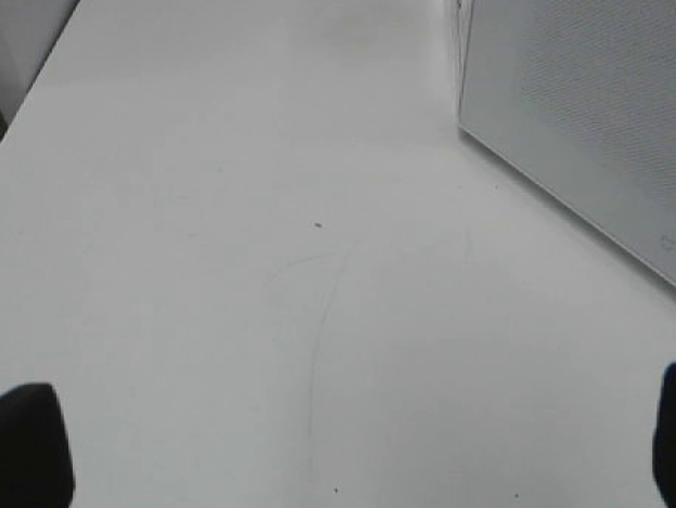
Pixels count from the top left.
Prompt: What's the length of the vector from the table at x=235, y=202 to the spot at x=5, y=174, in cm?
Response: about 17.2 cm

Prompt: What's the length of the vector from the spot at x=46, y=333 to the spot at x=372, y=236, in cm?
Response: about 21.0 cm

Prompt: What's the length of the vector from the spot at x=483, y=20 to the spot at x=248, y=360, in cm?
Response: about 26.0 cm

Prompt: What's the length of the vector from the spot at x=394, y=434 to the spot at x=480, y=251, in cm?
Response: about 14.4 cm

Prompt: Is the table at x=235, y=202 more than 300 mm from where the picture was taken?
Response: yes

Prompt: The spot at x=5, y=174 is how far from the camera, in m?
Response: about 0.543 m

